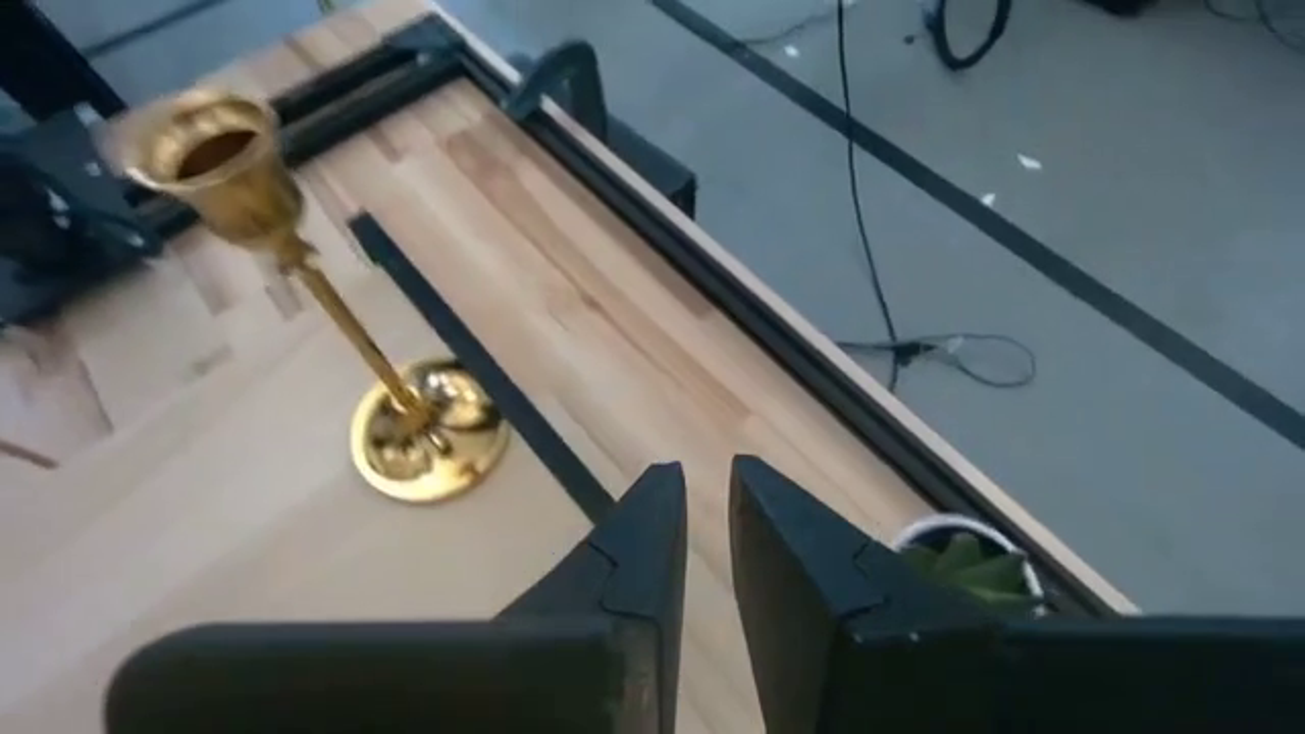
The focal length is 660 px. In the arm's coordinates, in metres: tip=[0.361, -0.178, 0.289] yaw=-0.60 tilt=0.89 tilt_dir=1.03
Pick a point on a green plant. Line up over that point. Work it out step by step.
Green plant: at (959, 567)
Where the gripper would land: (704, 676)
Gap right in the image ≈ 0.122 m
Gap up in the image ≈ 0.038 m
Image right, in the arm's axes = (cos(yaw), sin(yaw)) = (cos(-0.60), sin(-0.60)) = (0.825, -0.565)
Image up, in the arm's axes = (-sin(yaw), cos(yaw)) = (0.565, 0.825)
Move = gap right × image right + gap up × image up = 0.122 × (0.825, -0.565) + 0.038 × (0.565, 0.825) = (0.122, -0.038) m
Target = tip + move = (0.361, -0.178) + (0.122, -0.038) = (0.483, -0.216) m
Length of the move = √(0.122² + (-0.038)²) = 0.128 m
Lined up to begin with (within 0.02 m)? 0.128 ≥ 0.02, so no
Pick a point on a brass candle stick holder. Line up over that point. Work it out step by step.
Brass candle stick holder: at (429, 431)
Where the gripper would land: (704, 676)
Gap right in the image ≈ -0.110 m
Gap up in the image ≈ 0.075 m
Image right, in the arm's axes = (cos(yaw), sin(yaw)) = (cos(-0.60), sin(-0.60)) = (0.825, -0.565)
Image up, in the arm's axes = (-sin(yaw), cos(yaw)) = (0.565, 0.825)
Move = gap right × image right + gap up × image up = -0.110 × (0.825, -0.565) + 0.075 × (0.565, 0.825) = (-0.048, 0.124) m
Target = tip + move = (0.361, -0.178) + (-0.048, 0.124) = (0.313, -0.054) m
Length of the move = √((-0.048)² + 0.124²) = 0.133 m
Lined up to begin with (within 0.02 m)? 0.133 ≥ 0.02, so no
